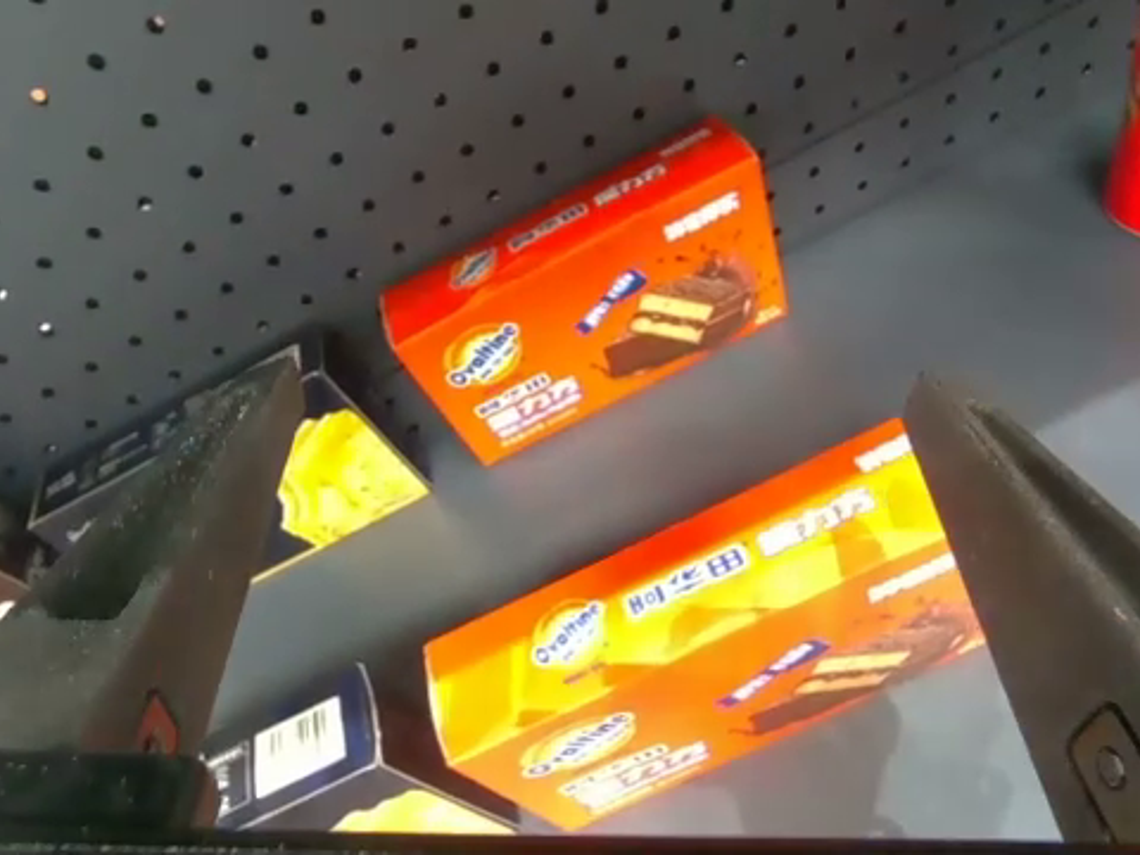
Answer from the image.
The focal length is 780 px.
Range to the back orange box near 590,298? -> About 35.2 cm.
